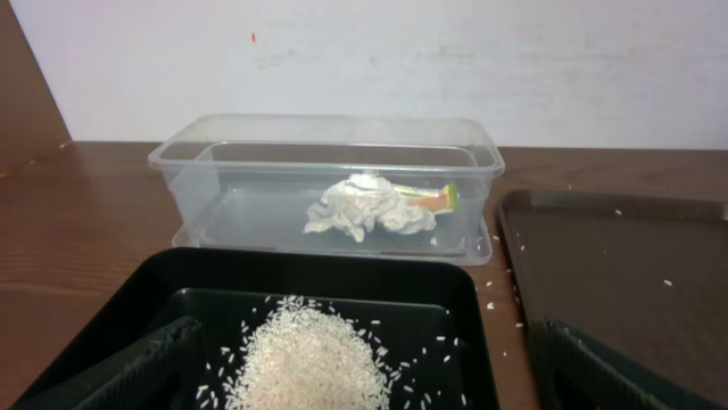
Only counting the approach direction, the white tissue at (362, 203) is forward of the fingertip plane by 231 mm.
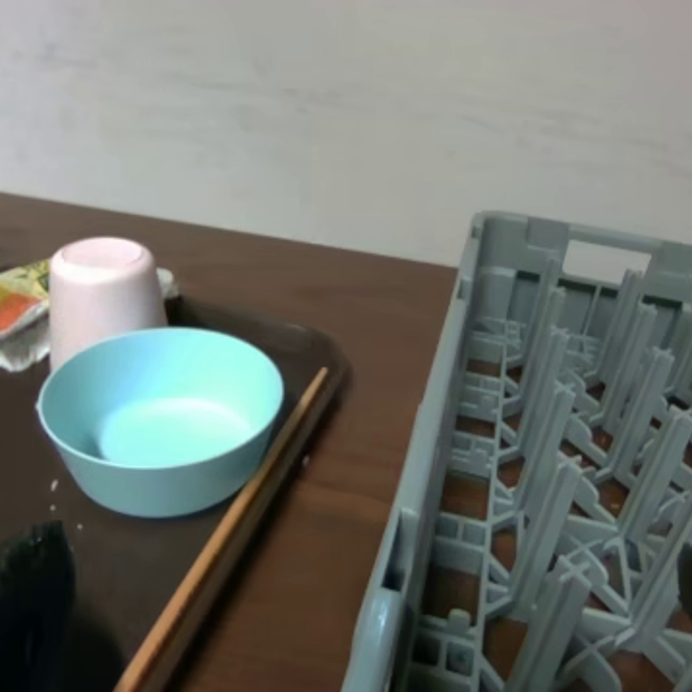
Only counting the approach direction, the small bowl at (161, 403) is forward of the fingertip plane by 250 mm.
